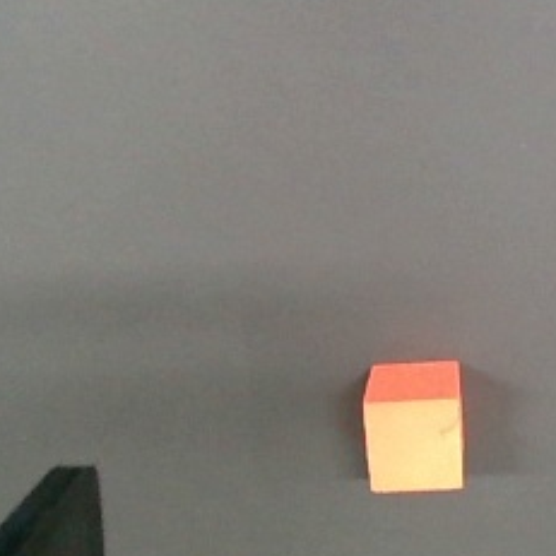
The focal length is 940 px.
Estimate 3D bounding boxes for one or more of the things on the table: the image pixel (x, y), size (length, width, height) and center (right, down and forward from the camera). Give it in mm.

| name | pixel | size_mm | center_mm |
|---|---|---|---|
| orange cube | [412, 412] | [69, 61, 57] | [93, 93, 627] |

